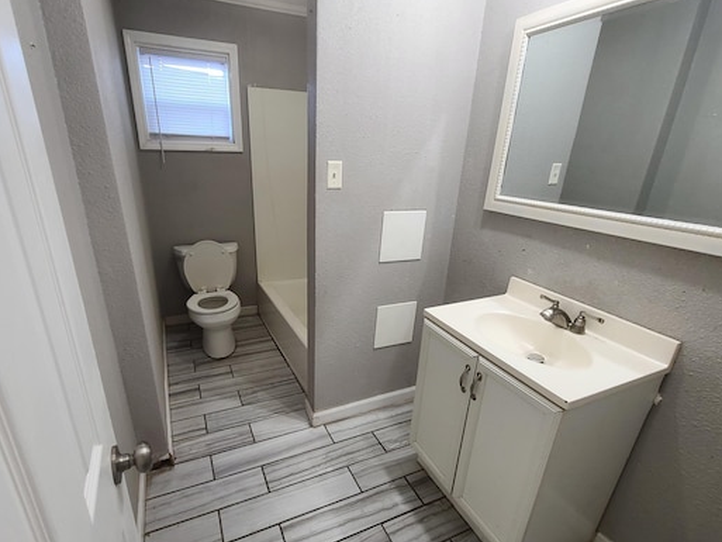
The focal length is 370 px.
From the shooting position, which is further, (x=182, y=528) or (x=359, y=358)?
(x=359, y=358)

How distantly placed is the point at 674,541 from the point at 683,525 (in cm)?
8

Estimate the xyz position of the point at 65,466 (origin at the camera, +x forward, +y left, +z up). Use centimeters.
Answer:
(41, 37, -24)

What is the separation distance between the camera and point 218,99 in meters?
2.73

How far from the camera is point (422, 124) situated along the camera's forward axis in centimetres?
175

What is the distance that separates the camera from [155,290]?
8.29 feet

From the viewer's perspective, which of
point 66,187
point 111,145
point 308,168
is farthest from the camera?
point 308,168

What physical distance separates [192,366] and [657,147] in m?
2.64

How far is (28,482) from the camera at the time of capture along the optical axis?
1.09 feet

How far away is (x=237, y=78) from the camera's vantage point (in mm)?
2710

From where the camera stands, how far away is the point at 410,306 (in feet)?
6.63

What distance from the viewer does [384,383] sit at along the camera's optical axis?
211cm

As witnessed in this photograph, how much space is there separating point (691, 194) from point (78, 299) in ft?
5.21

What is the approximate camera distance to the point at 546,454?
1.08 metres

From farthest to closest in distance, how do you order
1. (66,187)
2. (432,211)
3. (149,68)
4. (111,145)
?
1. (149,68)
2. (432,211)
3. (111,145)
4. (66,187)

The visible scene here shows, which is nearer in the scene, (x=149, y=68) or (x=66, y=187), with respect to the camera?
(x=66, y=187)

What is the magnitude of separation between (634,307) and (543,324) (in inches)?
11.7

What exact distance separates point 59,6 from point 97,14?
17.7 inches

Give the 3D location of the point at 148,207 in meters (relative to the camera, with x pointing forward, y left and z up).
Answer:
(2.61, 1.57, 0.46)

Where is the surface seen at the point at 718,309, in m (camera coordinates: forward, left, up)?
(1.11, -1.01, -0.11)

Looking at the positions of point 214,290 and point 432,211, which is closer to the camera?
point 432,211

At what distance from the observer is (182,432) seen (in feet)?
6.00

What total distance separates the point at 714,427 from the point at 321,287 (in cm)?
143
